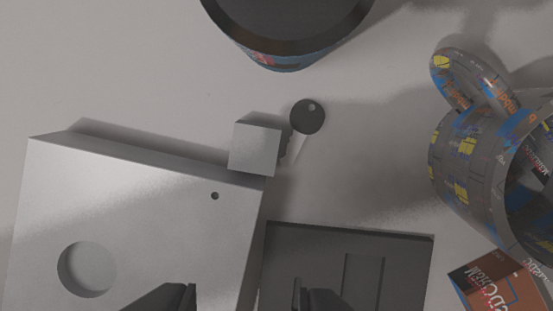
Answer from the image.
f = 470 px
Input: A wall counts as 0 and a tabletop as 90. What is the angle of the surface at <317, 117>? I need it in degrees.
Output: 90°
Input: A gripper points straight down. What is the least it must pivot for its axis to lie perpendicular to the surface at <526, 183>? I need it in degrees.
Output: 0°
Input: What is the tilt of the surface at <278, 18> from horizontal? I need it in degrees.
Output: 0°
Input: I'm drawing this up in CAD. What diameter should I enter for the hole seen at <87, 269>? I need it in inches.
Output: 1.2 inches
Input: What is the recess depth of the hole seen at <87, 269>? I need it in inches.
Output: 0.3 inches
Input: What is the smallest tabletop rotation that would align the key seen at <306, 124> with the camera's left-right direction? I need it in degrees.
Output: 65°
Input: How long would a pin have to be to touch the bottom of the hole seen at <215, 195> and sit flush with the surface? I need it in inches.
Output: 0.2 inches
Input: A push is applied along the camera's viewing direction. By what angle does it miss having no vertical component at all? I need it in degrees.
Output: 82°
